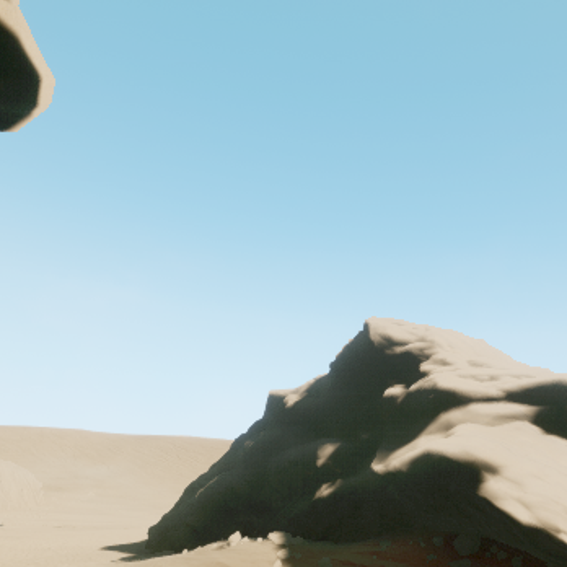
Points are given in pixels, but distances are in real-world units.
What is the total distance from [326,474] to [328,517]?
314 centimetres

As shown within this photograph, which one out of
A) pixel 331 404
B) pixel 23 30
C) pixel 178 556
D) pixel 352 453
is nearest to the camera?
pixel 23 30

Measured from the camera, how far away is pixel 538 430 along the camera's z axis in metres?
26.9

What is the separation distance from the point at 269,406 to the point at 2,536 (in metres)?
26.4

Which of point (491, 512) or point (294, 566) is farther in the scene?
point (294, 566)

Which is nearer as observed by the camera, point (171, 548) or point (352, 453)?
point (352, 453)

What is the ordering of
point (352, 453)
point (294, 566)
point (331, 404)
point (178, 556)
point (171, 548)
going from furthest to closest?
point (331, 404)
point (171, 548)
point (352, 453)
point (178, 556)
point (294, 566)

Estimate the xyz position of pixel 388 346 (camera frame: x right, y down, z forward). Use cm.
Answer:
(935, 565, 4444)

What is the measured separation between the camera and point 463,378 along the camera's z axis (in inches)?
1381

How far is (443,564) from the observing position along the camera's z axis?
21443mm

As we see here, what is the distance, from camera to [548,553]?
60.7 feet

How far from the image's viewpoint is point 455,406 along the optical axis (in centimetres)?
3199

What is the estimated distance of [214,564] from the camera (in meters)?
26.9

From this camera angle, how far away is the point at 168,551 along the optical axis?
33.9m

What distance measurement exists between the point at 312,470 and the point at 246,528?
6.41 metres

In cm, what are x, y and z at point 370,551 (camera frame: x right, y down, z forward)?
(445, 1371, 2443)

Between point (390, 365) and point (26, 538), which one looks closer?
point (390, 365)

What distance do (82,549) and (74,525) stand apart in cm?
2175

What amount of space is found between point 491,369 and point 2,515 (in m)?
63.6

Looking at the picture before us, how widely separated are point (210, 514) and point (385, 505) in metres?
16.0

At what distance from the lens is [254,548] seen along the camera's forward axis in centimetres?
2836

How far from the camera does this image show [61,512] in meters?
75.7

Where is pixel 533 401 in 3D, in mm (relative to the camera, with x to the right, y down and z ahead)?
(15850, 7454, 30350)
